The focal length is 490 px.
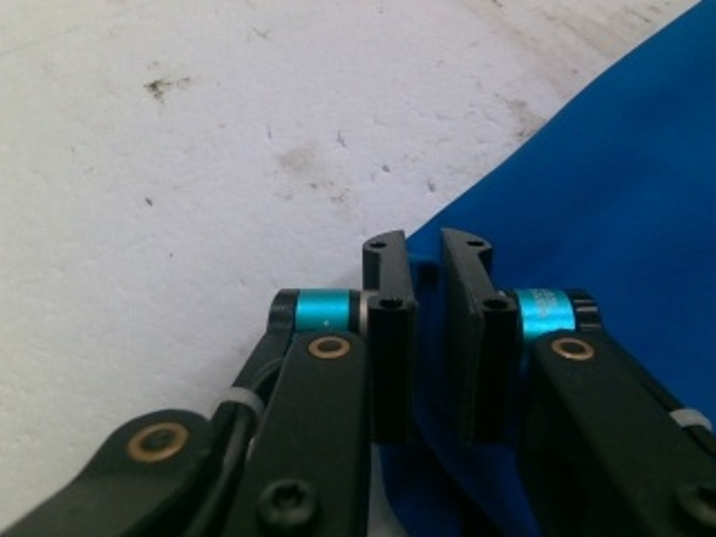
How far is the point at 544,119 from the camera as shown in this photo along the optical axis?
15.5 cm

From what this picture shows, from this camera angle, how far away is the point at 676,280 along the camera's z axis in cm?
11.9

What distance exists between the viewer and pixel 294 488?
4.8cm

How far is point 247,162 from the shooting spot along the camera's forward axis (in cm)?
13.8

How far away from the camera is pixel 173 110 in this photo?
147mm

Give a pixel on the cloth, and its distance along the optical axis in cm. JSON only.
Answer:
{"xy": [690, 202], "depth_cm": 13.5}

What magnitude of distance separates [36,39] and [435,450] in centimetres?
17.3

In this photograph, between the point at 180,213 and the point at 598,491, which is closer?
the point at 598,491

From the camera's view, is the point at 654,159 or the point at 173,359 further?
the point at 654,159

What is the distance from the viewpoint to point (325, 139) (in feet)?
0.474

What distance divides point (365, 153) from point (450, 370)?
0.251 feet

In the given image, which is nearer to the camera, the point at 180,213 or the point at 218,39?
the point at 180,213

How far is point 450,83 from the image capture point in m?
0.161

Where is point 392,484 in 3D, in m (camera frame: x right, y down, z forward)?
(0.006, 0.039, 0.086)

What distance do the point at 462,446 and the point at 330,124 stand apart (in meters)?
0.101

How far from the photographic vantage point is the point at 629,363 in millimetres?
70

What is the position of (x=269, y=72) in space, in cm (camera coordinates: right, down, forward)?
(-2.8, -6.3, 15.8)

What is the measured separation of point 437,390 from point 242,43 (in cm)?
13.4
